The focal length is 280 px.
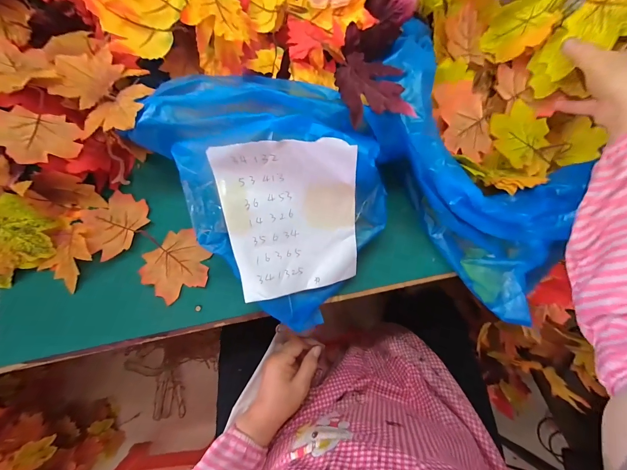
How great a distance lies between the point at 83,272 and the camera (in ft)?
1.152

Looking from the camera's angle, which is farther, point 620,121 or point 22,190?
point 22,190

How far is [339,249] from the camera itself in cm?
33.0

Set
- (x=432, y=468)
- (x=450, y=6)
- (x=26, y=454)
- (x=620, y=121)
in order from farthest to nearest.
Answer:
(x=26, y=454) → (x=450, y=6) → (x=620, y=121) → (x=432, y=468)

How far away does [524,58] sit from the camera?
0.378m

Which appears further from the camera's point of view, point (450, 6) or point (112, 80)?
point (450, 6)

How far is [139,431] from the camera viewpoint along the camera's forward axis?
3.243 feet

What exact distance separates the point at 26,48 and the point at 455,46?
0.574 metres

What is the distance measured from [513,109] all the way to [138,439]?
139.5cm

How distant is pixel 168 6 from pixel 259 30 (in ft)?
0.366

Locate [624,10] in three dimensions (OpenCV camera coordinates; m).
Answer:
(0.334, -0.241, 0.301)

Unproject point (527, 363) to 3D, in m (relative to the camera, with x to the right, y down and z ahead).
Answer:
(0.487, 0.293, 0.638)

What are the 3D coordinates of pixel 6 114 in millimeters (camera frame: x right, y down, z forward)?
(-362, -142, 331)

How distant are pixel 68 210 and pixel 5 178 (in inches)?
2.68

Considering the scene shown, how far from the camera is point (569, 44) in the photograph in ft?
1.076

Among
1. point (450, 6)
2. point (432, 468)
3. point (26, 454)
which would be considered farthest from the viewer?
point (26, 454)

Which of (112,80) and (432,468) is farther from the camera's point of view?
(112,80)

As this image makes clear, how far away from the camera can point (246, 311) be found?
1.155 feet

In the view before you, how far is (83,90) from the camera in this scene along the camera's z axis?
0.335 meters

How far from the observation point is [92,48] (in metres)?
0.355

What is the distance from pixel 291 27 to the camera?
1.152ft

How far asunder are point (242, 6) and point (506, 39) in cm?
36.4

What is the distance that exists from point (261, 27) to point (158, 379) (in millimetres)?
1080
